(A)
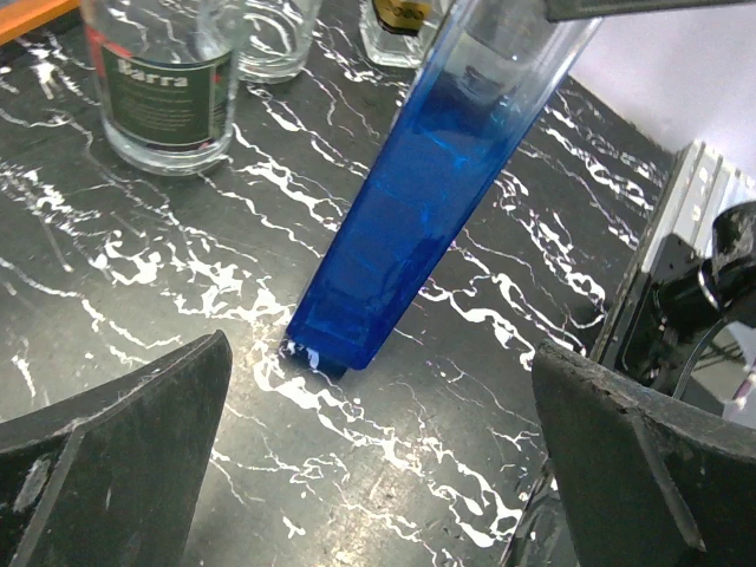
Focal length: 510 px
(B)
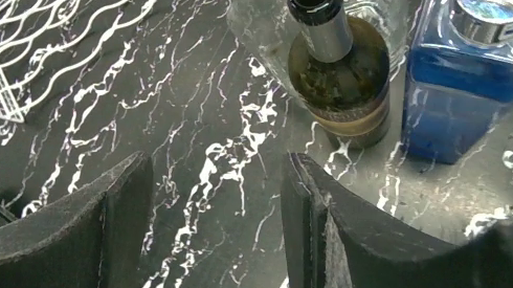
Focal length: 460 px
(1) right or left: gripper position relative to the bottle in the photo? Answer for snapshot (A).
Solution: Right
